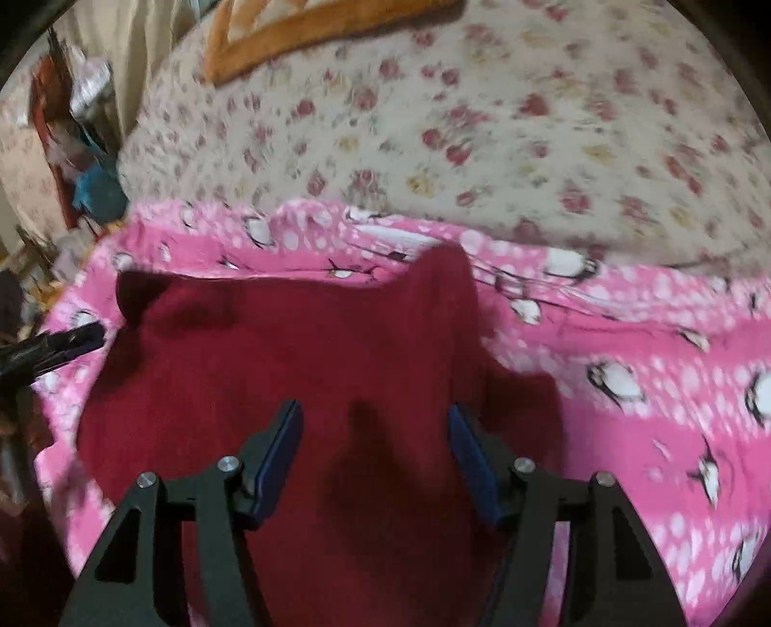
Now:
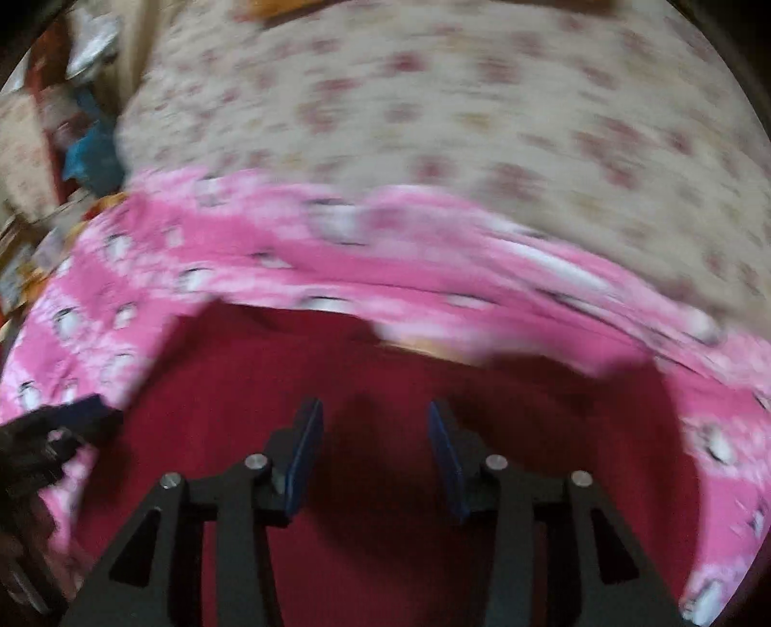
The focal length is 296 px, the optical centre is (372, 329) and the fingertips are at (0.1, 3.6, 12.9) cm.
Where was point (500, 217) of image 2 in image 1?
[359, 209]
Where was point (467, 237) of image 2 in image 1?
[337, 227]
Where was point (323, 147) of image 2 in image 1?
[257, 180]
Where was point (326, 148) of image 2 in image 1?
[259, 181]
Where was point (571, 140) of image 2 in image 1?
[417, 138]
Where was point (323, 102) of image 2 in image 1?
[256, 146]
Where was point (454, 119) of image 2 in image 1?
[335, 146]
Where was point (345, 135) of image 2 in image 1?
[270, 169]
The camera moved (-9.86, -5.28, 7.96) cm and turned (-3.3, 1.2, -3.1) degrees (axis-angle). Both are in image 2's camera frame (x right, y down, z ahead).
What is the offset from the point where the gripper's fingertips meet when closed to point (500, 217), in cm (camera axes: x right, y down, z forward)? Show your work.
Match in image 1: (359, 209)
Lens distortion: too large to triangulate
Depth by eye ≈ 17.8 cm
Right of the camera ≈ 8.8 cm
Down from the camera ≈ -7.6 cm
From the fingertips = (right, down, depth) - fingertips = (8.8, -7.6, 17.8) - (0.1, 3.6, 12.9) = (8.7, -11.2, 4.9) cm
Would the fingertips close on that exact spot? no
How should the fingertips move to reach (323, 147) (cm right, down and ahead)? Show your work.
Match in image 1: (257, 180)
Lens distortion: too large to triangulate
Depth by eye ≈ 22.7 cm
Right of the camera ≈ -4.4 cm
Down from the camera ≈ -16.4 cm
From the fingertips = (right, down, depth) - fingertips = (-4.4, -16.4, 22.7) - (0.1, 3.6, 12.9) = (-4.5, -20.0, 9.8) cm
Would the fingertips close on that exact spot? no
